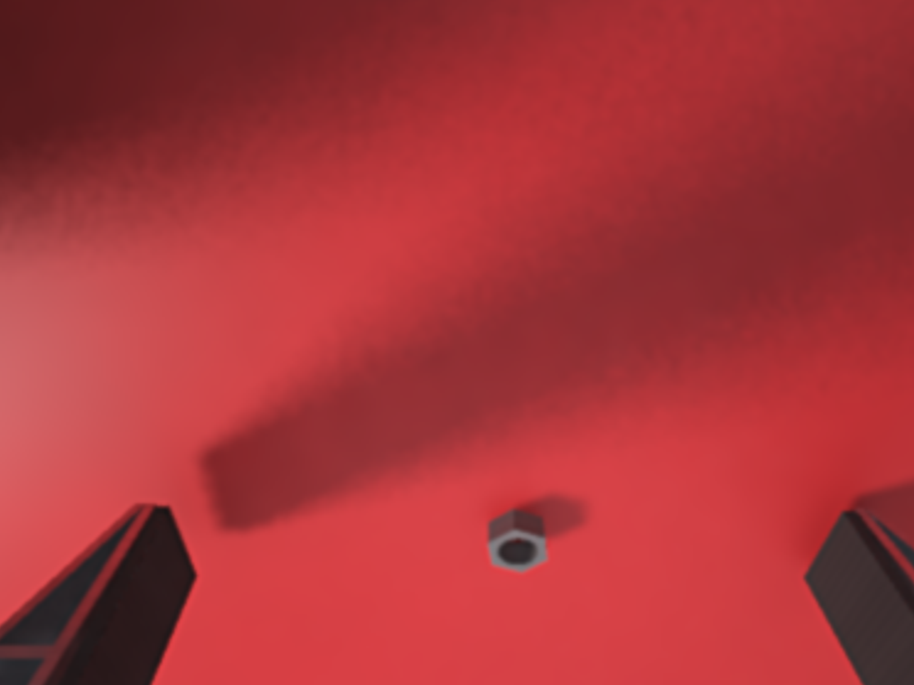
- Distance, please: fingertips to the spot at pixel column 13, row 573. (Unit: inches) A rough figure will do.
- 4 inches
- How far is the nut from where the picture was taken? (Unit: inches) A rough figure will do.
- 4 inches
